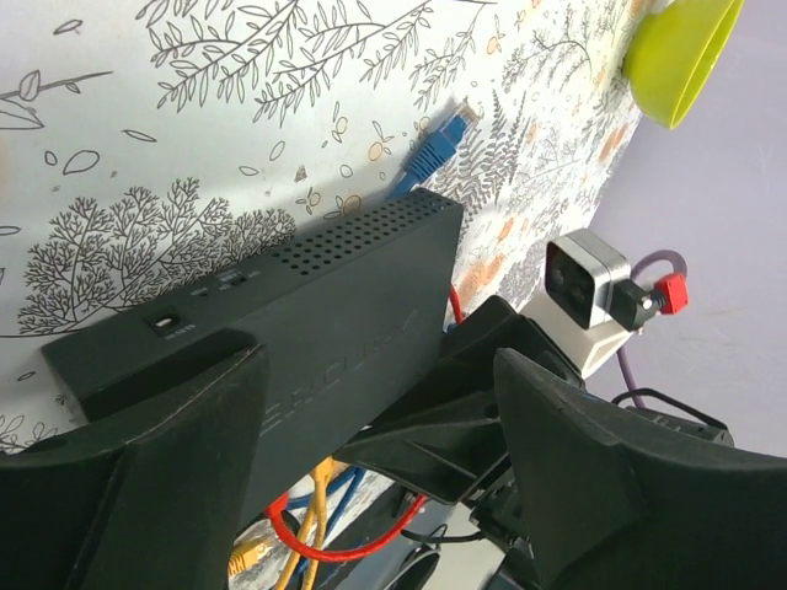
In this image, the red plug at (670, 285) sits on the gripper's right.
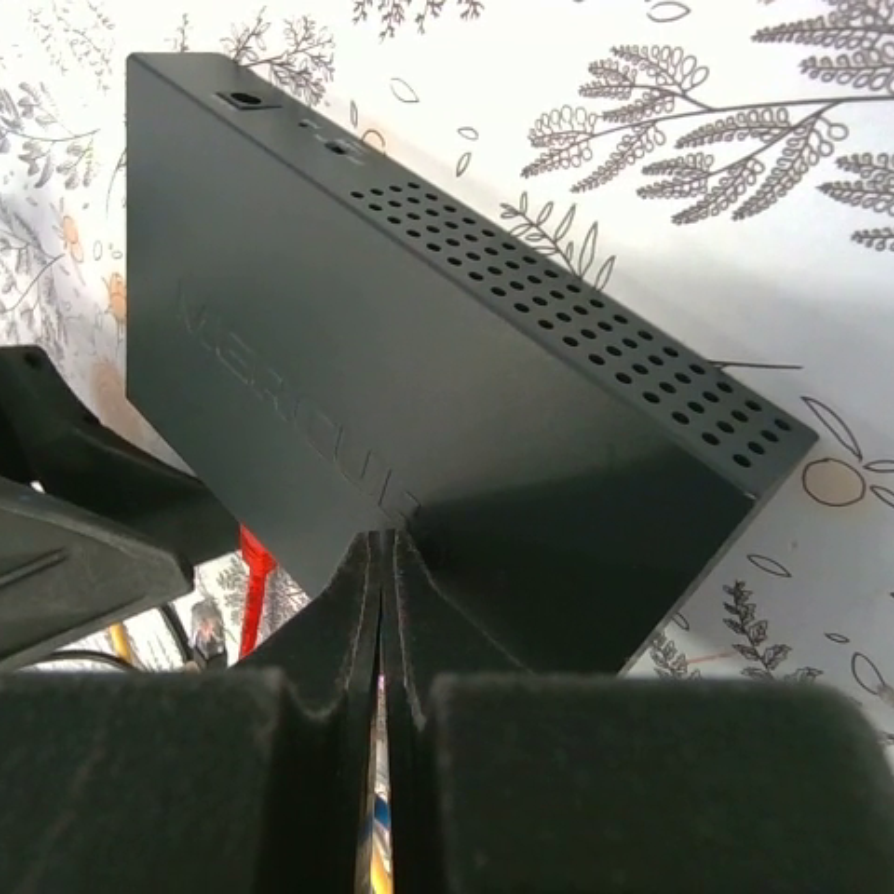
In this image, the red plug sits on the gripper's left.
